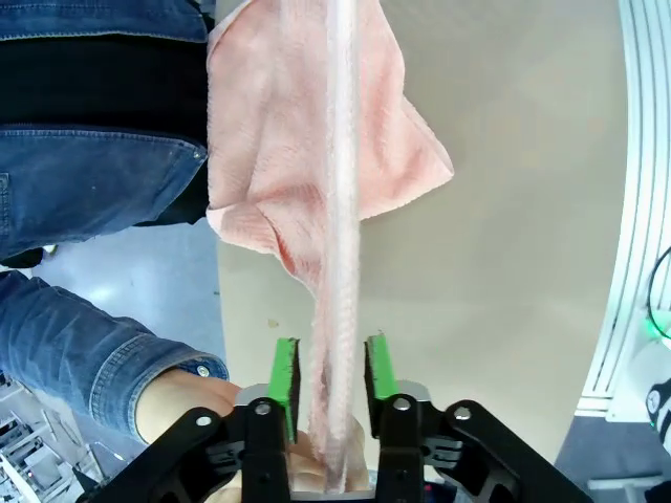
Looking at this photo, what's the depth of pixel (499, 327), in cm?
Pixel (499, 327) sits about 48.1 centimetres away.
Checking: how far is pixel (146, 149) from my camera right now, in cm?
About 42.8 centimetres from the camera.
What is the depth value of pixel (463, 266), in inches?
Pixel (463, 266) sits about 18.9 inches away.
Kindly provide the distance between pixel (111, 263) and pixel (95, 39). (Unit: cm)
About 202.8 centimetres, straight-line.
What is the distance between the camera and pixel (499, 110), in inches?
Maybe 16.4 inches.
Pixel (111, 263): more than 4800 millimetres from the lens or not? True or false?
False.
